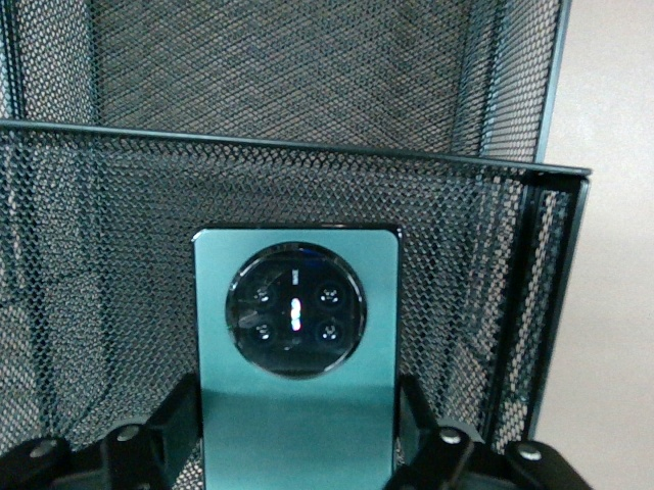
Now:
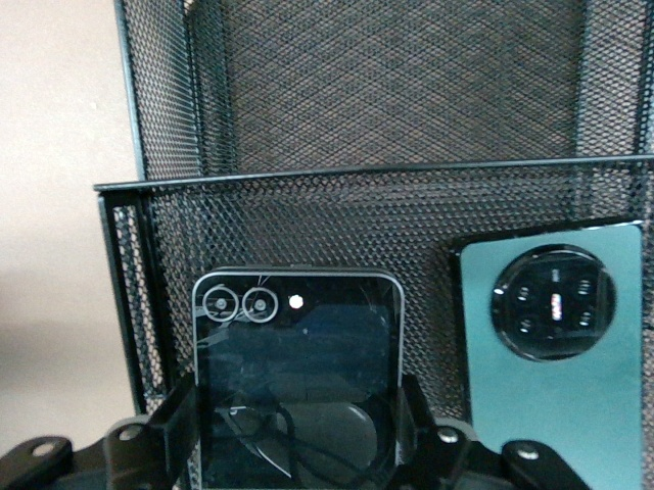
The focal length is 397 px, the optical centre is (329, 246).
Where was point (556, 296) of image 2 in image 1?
[295, 301]
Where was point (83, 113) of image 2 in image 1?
out of view
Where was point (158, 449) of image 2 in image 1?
on the gripper
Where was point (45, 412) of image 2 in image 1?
out of view
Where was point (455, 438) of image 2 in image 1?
on the gripper
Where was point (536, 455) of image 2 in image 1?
on the gripper
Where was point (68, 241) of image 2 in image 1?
out of view
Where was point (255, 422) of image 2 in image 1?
out of view
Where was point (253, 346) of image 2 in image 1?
out of view
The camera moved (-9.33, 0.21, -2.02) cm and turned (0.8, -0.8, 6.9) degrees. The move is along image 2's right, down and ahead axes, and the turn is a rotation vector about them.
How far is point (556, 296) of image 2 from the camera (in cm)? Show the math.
Match in image 1: (295, 301)
Lens distortion: small
Without the rotation = (295, 301) rotated by (-0.8, 0.8, -6.9) degrees = (308, 310)
Shift in x = 308 - 556 = -248 px
Pixels from centre = 308 - 329 = -21 px
Depth = (focal length * move right - pixels from centre * move ahead) / shift = (397 * (-9.33) - (-21) * (-2.02)) / (-248) = (-3704.01 - 42.42) / (-248) = -3746.43 / (-248) = 15.1 cm
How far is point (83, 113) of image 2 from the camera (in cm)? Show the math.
Match in image 1: out of view, so can't triangulate
Depth by eye ≈ 27.6 cm
